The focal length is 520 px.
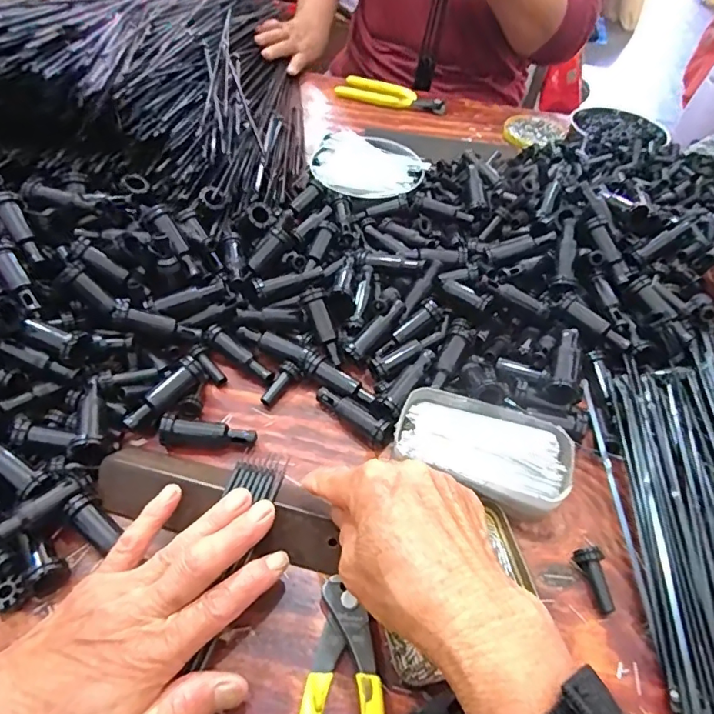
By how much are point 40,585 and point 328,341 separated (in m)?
0.251

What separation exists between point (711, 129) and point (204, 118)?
617 mm

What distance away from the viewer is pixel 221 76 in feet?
2.064

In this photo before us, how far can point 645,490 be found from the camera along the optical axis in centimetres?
36.0

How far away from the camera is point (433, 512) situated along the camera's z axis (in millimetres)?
251

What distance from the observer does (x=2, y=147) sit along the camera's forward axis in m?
0.503

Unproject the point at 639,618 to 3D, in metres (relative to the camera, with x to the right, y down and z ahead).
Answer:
(0.176, 0.163, 0.323)

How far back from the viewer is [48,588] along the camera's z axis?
30.9 centimetres

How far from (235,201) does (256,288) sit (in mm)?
118

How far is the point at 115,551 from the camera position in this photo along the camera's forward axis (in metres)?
0.298

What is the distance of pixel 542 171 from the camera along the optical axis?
56.7 cm

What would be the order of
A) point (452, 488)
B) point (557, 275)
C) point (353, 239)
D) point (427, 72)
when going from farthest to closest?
point (427, 72)
point (353, 239)
point (557, 275)
point (452, 488)

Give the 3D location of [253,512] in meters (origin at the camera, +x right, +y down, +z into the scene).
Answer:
(-0.063, 0.094, 0.313)

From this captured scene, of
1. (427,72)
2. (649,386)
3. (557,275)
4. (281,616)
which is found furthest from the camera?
(427,72)

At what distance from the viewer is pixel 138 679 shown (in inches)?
9.84

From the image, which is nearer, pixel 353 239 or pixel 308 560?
pixel 308 560

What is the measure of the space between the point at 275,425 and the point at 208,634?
0.511ft

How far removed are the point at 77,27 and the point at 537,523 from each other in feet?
2.118

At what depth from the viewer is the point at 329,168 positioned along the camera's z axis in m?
0.596

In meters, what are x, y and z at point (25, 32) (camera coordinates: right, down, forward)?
(-0.322, -0.315, 0.502)

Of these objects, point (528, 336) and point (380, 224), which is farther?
point (380, 224)

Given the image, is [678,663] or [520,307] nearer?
[678,663]

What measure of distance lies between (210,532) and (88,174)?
0.371m
